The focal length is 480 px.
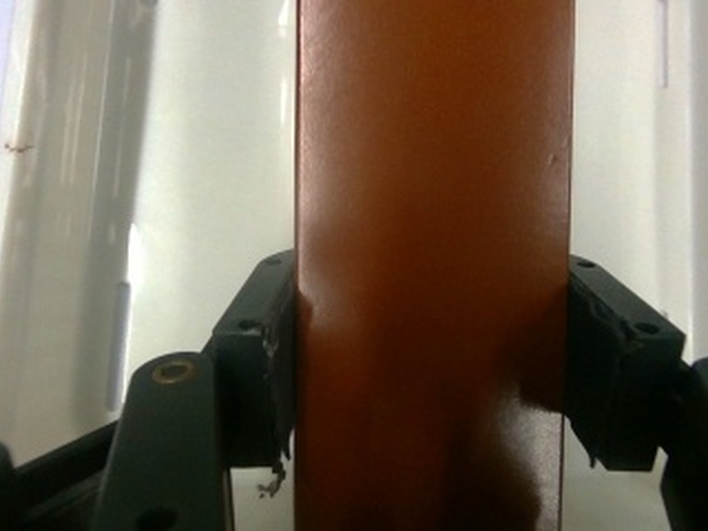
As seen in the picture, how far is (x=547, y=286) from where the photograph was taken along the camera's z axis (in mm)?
75

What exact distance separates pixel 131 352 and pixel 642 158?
178 mm

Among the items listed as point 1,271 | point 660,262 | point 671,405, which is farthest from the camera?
point 660,262

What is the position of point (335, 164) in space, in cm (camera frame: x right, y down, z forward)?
(-0.3, -1.6, 7.9)

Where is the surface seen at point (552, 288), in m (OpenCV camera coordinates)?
(0.032, 0.004, 0.075)

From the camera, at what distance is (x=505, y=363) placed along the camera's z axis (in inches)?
2.95

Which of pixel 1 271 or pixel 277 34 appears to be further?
pixel 277 34

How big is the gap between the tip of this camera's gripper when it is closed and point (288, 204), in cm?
5.3

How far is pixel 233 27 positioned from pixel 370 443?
0.128 meters

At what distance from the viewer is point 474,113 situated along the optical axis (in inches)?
2.88

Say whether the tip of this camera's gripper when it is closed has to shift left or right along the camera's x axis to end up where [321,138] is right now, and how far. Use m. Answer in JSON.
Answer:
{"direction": "left", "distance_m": 0.019}

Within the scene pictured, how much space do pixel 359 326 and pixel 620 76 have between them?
151 mm

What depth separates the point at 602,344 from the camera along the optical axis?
0.069 meters

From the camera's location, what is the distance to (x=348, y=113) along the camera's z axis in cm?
7.8

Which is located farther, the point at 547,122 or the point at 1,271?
the point at 1,271

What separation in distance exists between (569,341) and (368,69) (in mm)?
55

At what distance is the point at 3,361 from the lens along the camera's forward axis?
10.2cm

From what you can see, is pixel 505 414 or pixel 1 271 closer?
pixel 505 414

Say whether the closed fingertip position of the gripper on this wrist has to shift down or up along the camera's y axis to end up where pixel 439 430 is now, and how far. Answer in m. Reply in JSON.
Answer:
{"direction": "down", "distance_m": 0.020}

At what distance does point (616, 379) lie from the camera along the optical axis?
0.065 metres

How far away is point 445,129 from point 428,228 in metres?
0.016

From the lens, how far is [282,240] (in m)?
0.144

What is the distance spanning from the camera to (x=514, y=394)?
0.075 meters

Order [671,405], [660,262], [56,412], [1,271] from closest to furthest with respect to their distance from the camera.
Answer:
1. [671,405]
2. [1,271]
3. [56,412]
4. [660,262]

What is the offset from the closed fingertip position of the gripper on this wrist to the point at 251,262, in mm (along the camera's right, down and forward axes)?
(-44, -7, 31)

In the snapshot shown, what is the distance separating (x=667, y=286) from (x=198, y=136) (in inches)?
6.38

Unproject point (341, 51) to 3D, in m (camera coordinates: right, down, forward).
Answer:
(-0.002, -0.035, 0.079)
